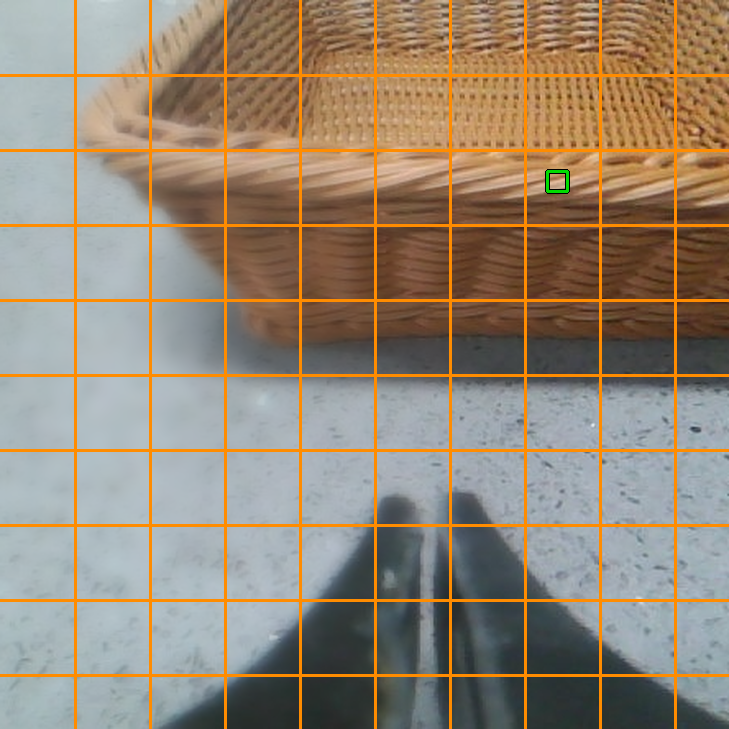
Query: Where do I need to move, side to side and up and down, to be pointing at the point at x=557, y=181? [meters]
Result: 0.03 to the right and 0.05 up
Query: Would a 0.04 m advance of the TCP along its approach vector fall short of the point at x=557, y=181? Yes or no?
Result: Yes
